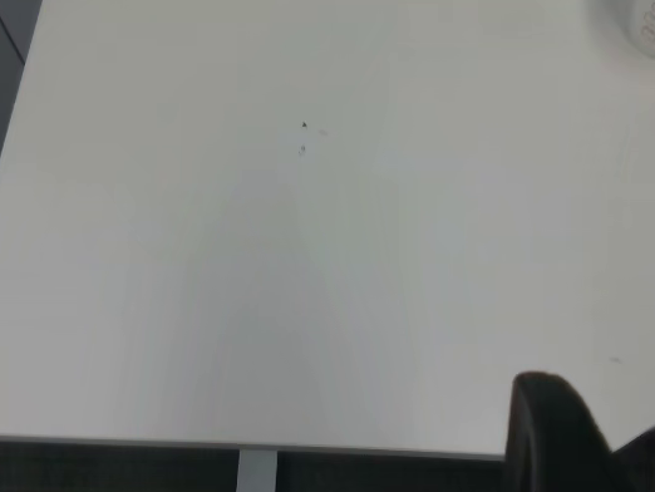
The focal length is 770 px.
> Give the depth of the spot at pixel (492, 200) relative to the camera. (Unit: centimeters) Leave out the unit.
53.7
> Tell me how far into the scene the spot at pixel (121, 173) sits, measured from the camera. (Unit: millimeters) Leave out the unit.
552
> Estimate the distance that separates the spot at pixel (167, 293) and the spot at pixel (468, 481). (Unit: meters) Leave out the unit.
0.868
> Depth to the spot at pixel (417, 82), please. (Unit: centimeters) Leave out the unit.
58.5
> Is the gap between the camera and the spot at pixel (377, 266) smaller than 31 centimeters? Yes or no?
no
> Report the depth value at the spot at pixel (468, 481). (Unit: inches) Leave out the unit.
48.5
